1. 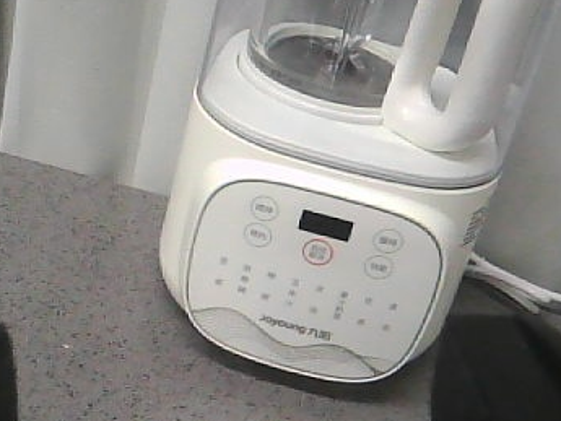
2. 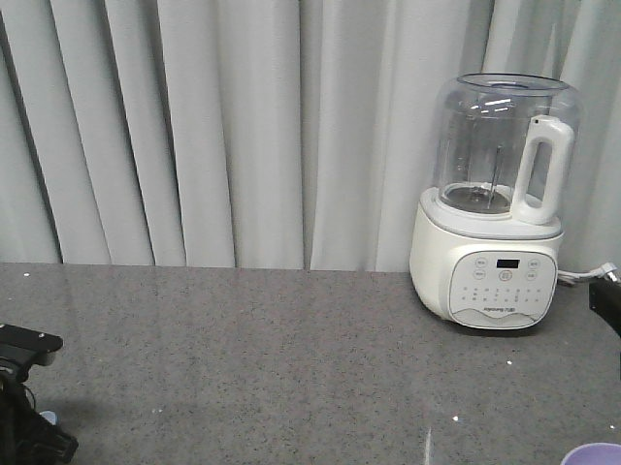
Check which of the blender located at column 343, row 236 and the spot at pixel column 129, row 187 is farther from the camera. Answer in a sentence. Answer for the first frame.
The spot at pixel column 129, row 187 is the more distant one.

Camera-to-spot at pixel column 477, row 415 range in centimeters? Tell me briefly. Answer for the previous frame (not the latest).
9.4 cm, roughly.

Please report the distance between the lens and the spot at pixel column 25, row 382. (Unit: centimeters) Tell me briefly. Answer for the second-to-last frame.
Depth: 49.3 cm.

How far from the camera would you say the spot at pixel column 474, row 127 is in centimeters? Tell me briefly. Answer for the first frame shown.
Approximately 46.8 cm.

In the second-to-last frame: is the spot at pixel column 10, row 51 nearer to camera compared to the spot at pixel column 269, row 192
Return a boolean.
False

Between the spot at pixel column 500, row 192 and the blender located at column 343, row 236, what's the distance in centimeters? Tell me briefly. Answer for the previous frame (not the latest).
Roughly 24.0 cm in a straight line.

